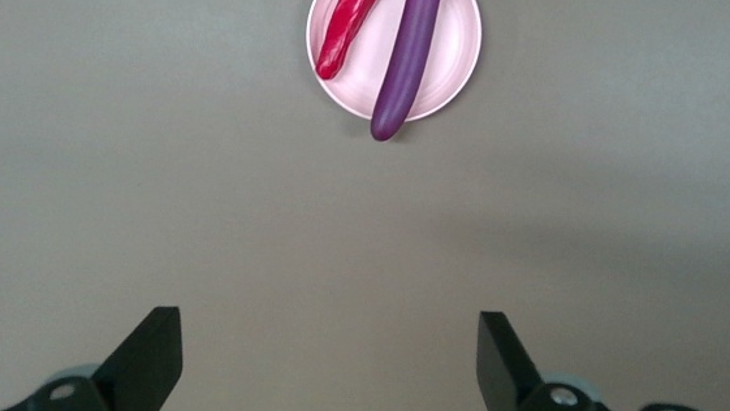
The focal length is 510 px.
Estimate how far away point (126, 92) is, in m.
0.64
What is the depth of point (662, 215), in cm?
59.7
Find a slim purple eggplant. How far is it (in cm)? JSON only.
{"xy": [402, 79], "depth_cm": 55.0}
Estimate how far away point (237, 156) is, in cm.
63.6
